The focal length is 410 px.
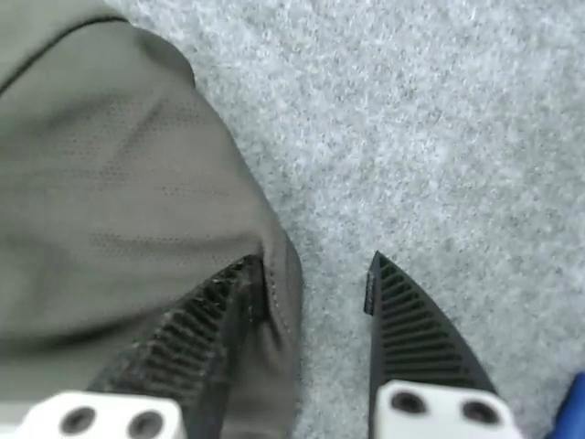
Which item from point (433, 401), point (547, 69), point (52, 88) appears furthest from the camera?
point (547, 69)

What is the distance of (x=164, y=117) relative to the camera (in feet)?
0.397

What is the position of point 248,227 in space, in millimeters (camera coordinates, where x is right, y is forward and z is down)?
(-12, 126, 4)

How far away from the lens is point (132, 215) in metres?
0.124

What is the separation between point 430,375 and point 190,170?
3.30 inches

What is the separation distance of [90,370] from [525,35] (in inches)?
6.88

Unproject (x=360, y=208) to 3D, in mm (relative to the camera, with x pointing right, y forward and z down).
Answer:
(24, 136, -2)

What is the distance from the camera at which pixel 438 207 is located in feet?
0.453

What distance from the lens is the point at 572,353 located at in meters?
0.146

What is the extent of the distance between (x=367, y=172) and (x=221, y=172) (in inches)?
1.86

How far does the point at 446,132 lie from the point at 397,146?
0.017 metres

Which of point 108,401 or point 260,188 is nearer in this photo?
point 108,401

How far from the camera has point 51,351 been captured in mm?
127

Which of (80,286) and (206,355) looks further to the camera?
(80,286)

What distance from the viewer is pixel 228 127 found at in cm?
13.0

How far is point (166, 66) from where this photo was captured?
0.396ft

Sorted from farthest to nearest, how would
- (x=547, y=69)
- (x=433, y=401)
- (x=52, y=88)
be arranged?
(x=547, y=69) → (x=52, y=88) → (x=433, y=401)

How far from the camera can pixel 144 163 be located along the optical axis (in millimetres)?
123

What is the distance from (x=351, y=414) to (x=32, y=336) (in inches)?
4.13

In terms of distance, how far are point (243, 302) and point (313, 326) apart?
32 millimetres

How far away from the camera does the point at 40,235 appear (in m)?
0.123

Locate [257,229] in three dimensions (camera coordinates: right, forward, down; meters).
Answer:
(-0.009, 0.126, 0.004)

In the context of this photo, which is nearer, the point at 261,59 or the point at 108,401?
the point at 108,401
